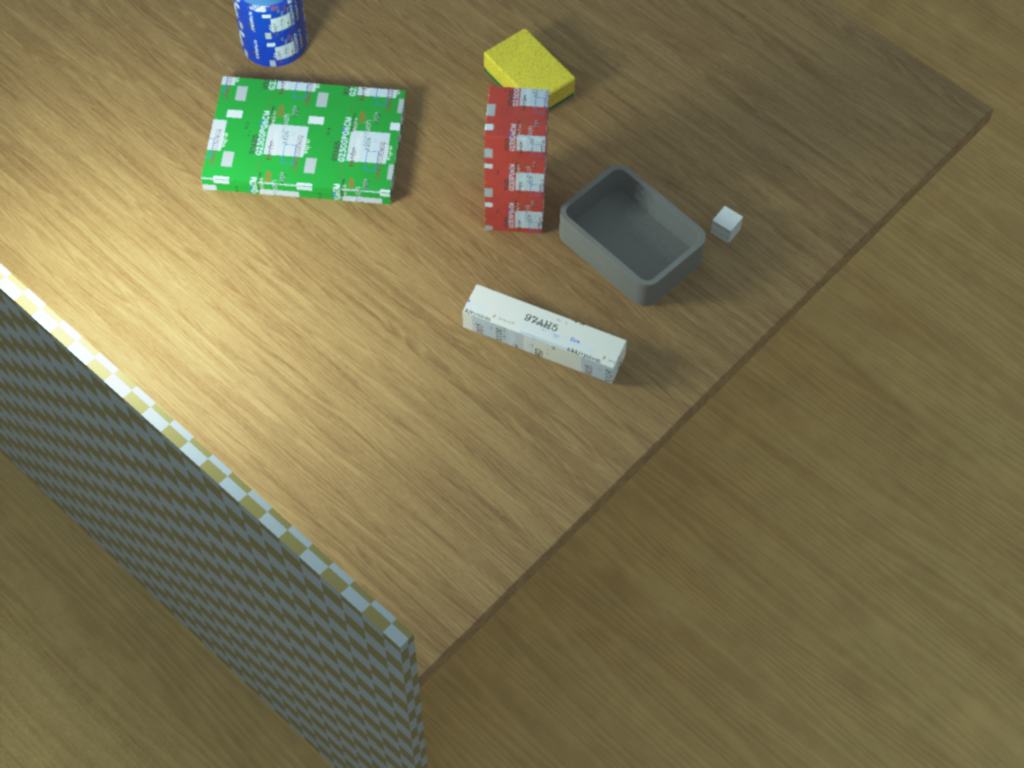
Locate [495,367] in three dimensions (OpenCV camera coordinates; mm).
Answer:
(-20, -20, 2211)

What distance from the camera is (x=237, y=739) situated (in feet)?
8.564

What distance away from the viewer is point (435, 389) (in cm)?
219.5

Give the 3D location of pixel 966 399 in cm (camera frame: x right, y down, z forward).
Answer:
(72.6, 2.5, 289.8)

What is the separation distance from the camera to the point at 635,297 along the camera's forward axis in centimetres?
224.7

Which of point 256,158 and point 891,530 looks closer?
point 256,158

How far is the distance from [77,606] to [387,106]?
912 millimetres

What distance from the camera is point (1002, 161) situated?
313.2 cm

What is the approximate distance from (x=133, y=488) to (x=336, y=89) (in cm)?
58.4

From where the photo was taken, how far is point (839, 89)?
2428 millimetres

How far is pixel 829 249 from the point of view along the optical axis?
2301 mm

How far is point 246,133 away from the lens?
7.720 feet

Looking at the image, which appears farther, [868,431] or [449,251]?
[868,431]

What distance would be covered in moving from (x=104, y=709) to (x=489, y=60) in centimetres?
108.5

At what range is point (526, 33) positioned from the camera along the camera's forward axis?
95.44 inches

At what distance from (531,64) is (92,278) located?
63.6 centimetres

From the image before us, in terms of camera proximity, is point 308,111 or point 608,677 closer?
point 308,111
